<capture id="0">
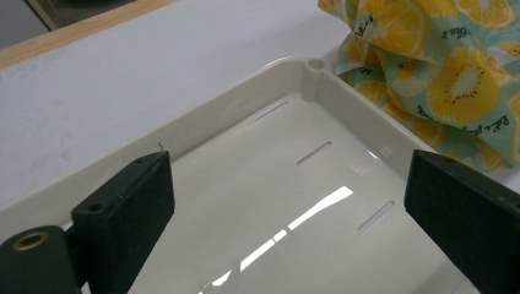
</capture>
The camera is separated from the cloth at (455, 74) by 15 cm.
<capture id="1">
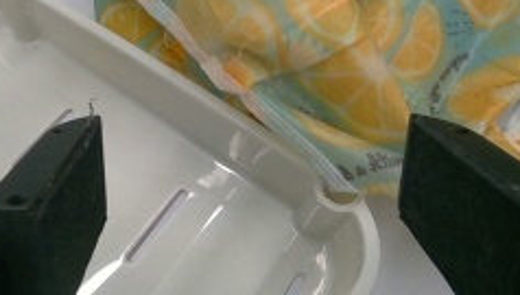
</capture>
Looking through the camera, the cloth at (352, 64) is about 14 cm away.
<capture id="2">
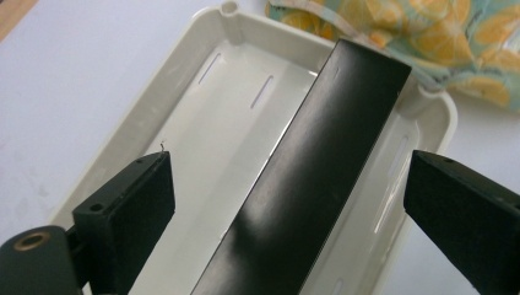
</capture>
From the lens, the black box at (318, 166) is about 15 cm away.
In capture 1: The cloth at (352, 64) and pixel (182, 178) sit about 9 cm from each other.
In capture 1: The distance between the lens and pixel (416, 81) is 19 cm.
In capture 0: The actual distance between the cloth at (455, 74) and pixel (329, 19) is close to 20 cm.
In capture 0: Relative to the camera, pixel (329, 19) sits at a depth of 31 cm.
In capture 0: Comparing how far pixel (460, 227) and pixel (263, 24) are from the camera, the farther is pixel (263, 24).
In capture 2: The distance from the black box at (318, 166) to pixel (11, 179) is 27 cm.
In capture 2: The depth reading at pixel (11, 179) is 24 cm.
